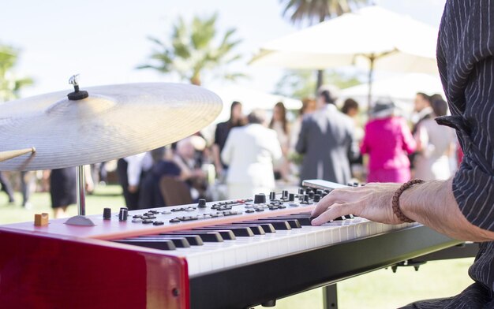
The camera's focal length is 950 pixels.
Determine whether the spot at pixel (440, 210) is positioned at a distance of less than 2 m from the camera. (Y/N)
N
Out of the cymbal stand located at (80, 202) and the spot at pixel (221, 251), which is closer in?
The spot at pixel (221, 251)
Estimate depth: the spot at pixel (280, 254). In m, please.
About 2.38 m
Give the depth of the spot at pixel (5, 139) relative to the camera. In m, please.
About 2.91 m
